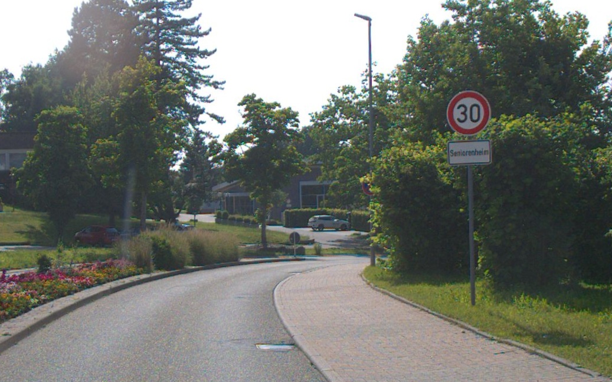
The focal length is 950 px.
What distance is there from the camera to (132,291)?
21732 mm

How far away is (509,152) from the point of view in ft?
52.7

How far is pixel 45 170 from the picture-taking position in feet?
216

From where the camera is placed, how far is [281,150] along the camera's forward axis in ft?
192

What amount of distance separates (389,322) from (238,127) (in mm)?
45302

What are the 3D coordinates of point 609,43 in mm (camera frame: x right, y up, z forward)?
(8738, 4056, 28197)

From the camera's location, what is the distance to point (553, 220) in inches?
655

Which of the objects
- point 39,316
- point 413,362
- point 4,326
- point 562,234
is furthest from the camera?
point 562,234

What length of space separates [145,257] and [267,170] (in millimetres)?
33392

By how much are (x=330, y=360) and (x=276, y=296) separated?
972 centimetres

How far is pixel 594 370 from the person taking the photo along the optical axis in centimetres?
850

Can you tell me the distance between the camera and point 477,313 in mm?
13026

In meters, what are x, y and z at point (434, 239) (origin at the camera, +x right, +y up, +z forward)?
(3.01, -1.09, 22.64)

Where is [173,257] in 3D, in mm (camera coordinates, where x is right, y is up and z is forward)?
(-4171, -2002, 29879)

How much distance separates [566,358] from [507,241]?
294 inches

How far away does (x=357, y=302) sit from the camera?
17181 mm

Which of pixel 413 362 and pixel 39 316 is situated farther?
pixel 39 316

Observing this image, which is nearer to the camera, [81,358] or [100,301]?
[81,358]

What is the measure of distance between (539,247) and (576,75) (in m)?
12.8

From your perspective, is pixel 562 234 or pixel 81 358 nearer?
pixel 81 358

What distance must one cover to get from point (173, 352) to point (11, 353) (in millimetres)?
1908

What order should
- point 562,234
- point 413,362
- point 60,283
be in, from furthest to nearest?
1. point 60,283
2. point 562,234
3. point 413,362

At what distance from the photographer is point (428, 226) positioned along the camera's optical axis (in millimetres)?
22643
